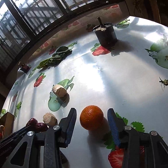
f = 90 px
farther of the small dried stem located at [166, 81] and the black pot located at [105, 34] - The black pot
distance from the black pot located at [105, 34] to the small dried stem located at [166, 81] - 19.2 centimetres
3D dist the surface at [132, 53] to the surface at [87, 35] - 29.4 centimetres
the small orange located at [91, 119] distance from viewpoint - 10.6 centimetres
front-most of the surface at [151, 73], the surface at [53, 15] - The surface at [151, 73]
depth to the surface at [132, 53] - 17.9 centimetres
